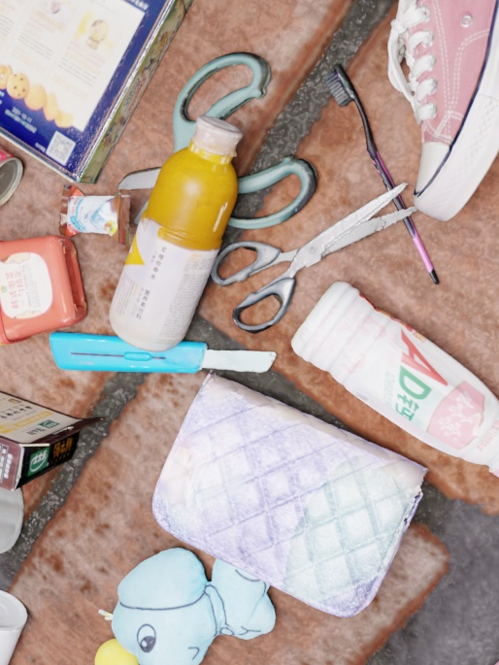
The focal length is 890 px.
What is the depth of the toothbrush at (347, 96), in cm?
69.3
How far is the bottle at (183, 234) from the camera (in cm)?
71.1
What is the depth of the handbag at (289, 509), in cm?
71.6
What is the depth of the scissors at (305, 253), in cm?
71.4
